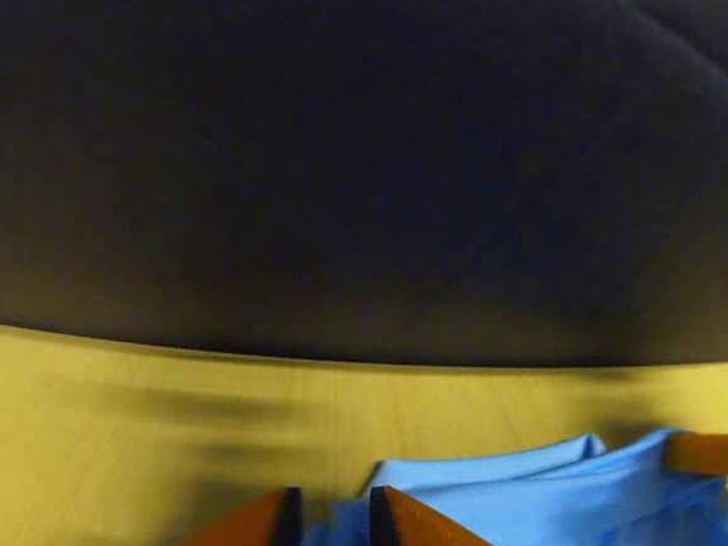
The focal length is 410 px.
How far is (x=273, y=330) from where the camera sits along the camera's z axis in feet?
0.679

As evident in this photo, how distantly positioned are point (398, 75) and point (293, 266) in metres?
0.097

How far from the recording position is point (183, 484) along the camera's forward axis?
153mm

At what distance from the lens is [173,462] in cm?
16.3

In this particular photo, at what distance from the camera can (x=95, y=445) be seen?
15.7cm

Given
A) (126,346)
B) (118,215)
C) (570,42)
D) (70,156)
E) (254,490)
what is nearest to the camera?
(570,42)

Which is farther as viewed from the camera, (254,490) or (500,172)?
(254,490)

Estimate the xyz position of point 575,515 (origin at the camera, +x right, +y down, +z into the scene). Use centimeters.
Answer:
(11.2, 13.7, 14.9)

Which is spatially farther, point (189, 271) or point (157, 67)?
point (189, 271)

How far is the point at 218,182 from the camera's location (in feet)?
0.424

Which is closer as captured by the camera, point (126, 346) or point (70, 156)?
point (70, 156)

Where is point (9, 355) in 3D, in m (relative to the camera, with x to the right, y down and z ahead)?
(-0.249, 0.057, 0.194)

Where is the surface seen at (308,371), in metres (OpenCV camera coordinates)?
(-0.034, 0.067, 0.235)

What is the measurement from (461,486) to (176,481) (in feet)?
0.463

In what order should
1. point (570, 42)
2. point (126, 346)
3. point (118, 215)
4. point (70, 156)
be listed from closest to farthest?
point (570, 42), point (70, 156), point (118, 215), point (126, 346)

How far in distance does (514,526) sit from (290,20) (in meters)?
0.238

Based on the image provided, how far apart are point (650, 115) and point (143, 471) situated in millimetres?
281

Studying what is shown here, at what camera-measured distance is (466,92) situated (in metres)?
0.107

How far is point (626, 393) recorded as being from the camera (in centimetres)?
24.9

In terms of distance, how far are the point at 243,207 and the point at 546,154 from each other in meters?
0.109

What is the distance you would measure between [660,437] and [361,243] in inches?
9.25

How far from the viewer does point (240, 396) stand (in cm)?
21.0

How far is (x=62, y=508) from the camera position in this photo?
116 millimetres
